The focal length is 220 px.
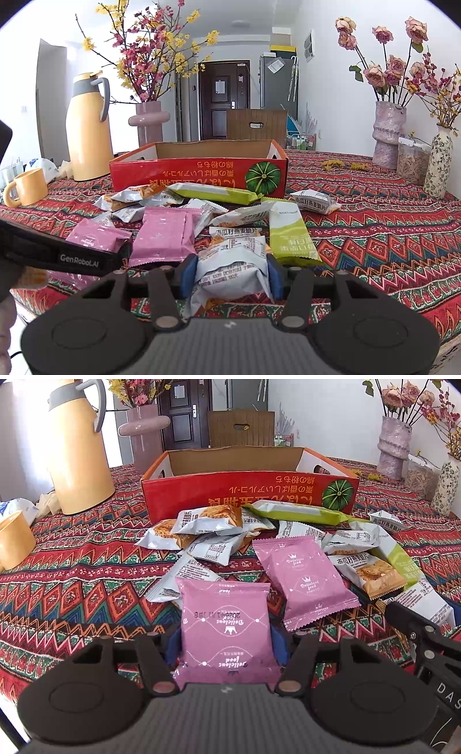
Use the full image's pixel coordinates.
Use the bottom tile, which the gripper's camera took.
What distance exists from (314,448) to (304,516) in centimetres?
157.1

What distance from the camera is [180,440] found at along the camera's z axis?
4.014m

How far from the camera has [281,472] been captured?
25.5 cm

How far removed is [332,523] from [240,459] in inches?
11.18

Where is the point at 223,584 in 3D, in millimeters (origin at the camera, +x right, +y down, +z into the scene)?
(-3, 10, 154)

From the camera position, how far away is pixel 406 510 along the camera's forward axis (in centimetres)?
35.5

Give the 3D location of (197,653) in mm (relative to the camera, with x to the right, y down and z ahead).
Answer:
(-17, 48, 120)

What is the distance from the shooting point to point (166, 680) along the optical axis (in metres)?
0.062

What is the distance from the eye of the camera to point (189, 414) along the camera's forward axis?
12.059 feet

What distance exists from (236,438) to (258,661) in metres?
1.276

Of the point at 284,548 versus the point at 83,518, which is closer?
the point at 284,548

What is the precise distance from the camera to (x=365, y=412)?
0.721 m

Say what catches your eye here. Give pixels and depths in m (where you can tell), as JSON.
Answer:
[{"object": "yellow thermos jug", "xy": [78, 445], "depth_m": 0.286}, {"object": "open red cardboard box", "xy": [251, 493], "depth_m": 0.274}, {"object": "yellow mug", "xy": [14, 539]}, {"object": "pink snack packet", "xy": [226, 627], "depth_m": 0.130}]

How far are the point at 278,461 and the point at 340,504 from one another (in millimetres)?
225

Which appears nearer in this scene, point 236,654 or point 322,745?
point 322,745

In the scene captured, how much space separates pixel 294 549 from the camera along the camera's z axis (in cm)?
19.9

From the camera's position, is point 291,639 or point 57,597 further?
point 57,597

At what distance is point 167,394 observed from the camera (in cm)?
328.7
